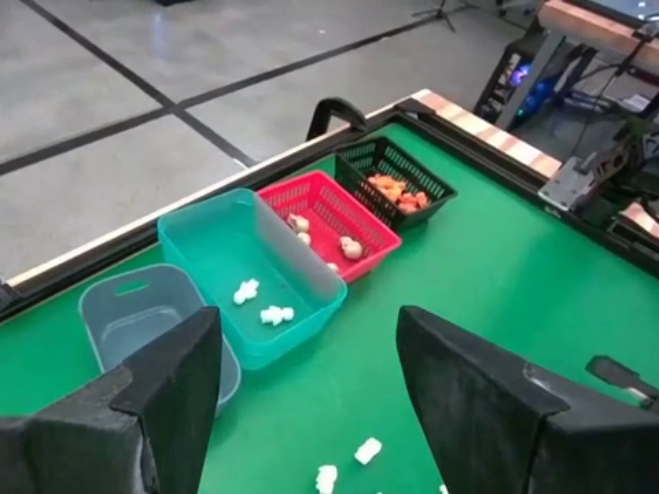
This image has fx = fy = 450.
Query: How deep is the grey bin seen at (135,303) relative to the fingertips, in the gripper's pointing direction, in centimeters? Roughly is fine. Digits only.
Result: 30
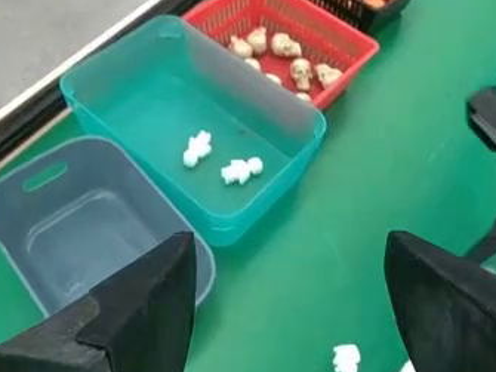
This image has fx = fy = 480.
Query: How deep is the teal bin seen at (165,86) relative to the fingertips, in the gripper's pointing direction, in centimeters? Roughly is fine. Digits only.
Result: 36
